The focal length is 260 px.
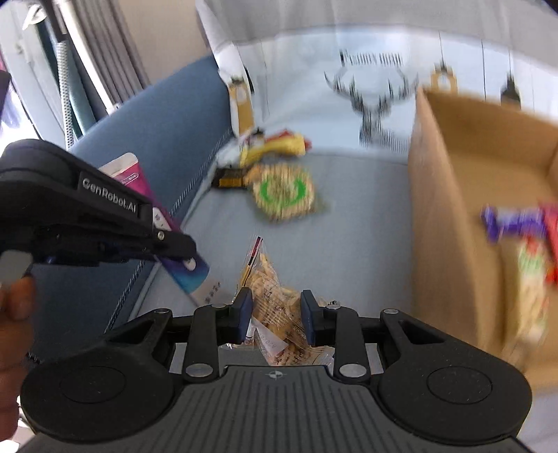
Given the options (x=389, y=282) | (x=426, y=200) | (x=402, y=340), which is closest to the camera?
(x=402, y=340)

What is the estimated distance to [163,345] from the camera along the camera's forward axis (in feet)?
0.241

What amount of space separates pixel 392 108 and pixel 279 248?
1.192 ft

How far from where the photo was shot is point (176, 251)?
0.524ft

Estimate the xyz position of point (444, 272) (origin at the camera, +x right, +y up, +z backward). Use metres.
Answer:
(0.109, -0.025, -0.143)

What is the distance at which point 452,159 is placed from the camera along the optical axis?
0.309 m

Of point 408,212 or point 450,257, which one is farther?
point 408,212

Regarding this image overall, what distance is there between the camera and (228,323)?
0.093 m

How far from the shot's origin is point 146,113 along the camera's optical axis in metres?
0.317

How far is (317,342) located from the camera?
89 mm

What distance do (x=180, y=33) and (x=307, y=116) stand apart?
580 millimetres

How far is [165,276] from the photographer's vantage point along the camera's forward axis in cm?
30.4

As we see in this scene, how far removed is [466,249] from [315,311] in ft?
0.295

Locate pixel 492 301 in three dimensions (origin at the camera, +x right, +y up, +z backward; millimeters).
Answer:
(212, -67, -184)

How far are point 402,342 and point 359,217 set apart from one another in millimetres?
258

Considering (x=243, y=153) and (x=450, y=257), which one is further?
(x=243, y=153)

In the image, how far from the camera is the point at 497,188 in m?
0.255

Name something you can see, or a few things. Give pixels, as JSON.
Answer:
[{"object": "green ring", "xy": [283, 190]}]
